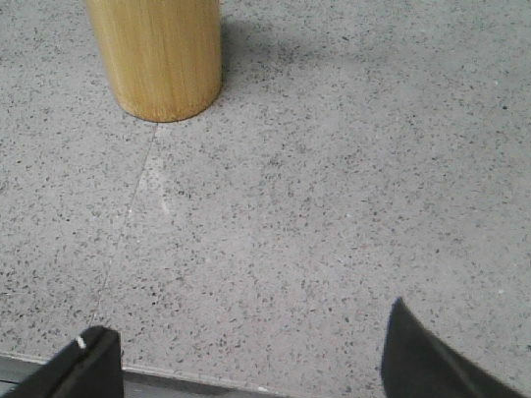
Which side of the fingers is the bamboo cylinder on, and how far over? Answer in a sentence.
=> The side-to-side move that centers the gripper on the bamboo cylinder is 5.1 cm to the left.
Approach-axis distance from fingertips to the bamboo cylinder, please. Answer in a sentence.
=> The approach depth from the fingertips to the bamboo cylinder is about 20.2 cm.
